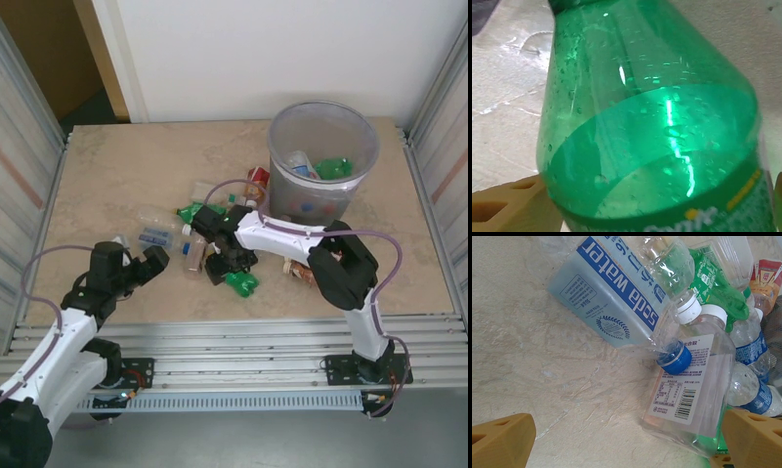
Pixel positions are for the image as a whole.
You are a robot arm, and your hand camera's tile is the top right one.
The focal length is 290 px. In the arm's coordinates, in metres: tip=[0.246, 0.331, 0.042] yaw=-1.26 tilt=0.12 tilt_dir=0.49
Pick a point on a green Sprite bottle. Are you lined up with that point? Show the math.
Green Sprite bottle: pixel (648, 113)
Spot straight below the gripper: (672, 140)
Offset right in the picture: about -0.004 m
Offset up in the picture: about 0.037 m
Picture right, in the arm's axes = (cos(yaw), sin(yaw)) = (cos(-1.26), sin(-1.26)) = (0.306, -0.952)
Picture up, in the arm's axes = (-sin(yaw), cos(yaw)) = (0.952, 0.306)
Move = offset right * picture right + offset up * picture up = -0.004 * (0.306, -0.952) + 0.037 * (0.952, 0.306) = (0.034, 0.015) m
New position = tip + move = (0.246, 0.331) + (0.034, 0.015) = (0.280, 0.346) m
Distance to move = sqrt(0.034^2 + 0.015^2) = 0.037 m
Lined up (within 0.02 m)? 0.037 >= 0.02, so no
